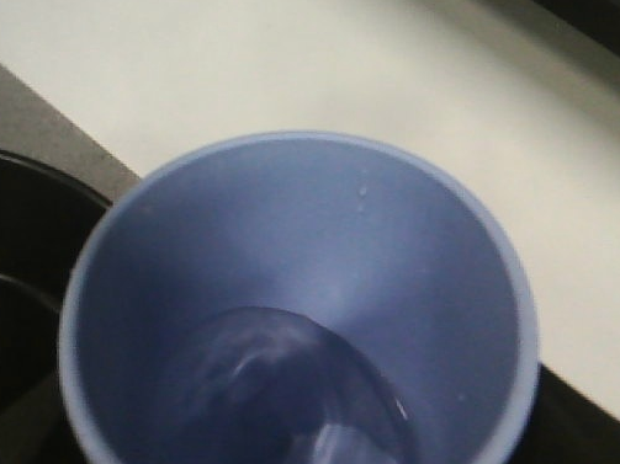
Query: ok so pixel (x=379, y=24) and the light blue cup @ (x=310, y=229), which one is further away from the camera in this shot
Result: pixel (x=379, y=24)
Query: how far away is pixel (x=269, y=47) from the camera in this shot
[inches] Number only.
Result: 16.1
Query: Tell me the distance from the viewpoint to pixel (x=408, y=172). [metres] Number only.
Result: 0.122
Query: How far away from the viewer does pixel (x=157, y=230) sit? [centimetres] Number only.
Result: 11.3
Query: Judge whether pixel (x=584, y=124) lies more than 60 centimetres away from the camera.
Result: No
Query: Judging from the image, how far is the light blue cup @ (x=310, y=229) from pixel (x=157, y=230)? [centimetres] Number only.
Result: 3.5
